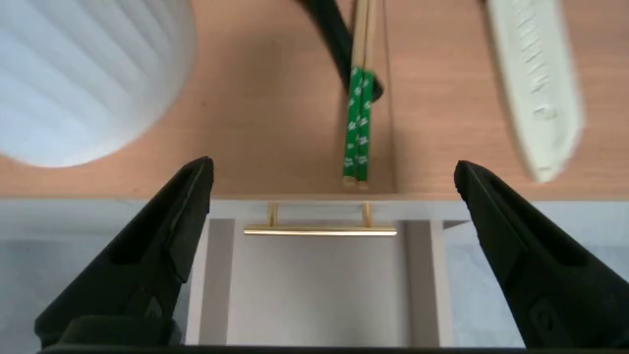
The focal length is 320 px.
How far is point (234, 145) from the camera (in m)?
0.226
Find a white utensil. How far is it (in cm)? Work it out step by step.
Location: (536, 88)
Opposite edges: (504, 94), (575, 78)
Size in pixels = √((575 - 504)² + (94 - 78)²) = 73 px
Actual size ≈ 5.2 cm
Distance from the camera = focal length × actual size / size in pixels = 320 × 5.2 / 73 = 22.8 cm
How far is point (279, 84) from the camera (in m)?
0.243
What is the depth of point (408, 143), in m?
0.227
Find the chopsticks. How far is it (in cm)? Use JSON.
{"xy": [359, 108], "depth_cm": 21.3}
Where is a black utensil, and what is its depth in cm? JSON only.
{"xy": [329, 39], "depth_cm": 23.6}
